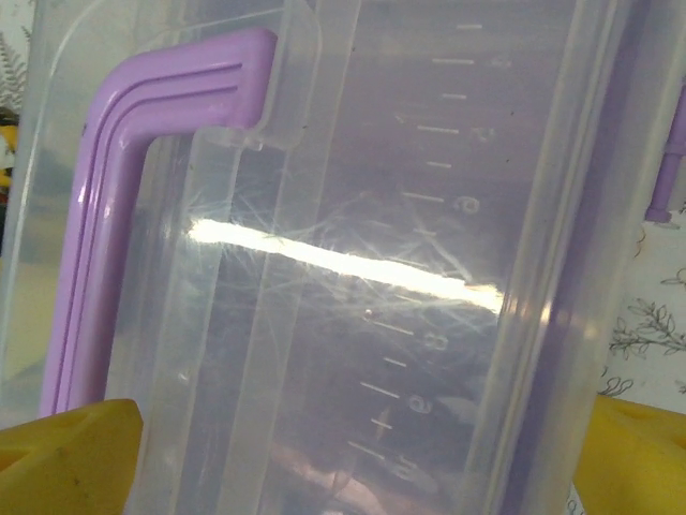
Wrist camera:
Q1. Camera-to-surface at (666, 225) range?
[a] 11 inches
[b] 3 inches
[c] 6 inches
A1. [c]

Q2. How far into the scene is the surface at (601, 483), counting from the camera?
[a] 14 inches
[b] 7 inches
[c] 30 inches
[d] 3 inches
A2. [d]

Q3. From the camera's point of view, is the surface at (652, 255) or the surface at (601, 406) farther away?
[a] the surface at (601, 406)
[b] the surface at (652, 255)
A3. [b]

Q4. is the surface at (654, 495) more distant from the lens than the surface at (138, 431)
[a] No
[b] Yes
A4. [a]

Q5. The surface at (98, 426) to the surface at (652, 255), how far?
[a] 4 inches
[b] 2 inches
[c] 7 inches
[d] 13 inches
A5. [c]

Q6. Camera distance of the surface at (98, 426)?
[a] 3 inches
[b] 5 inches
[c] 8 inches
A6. [a]

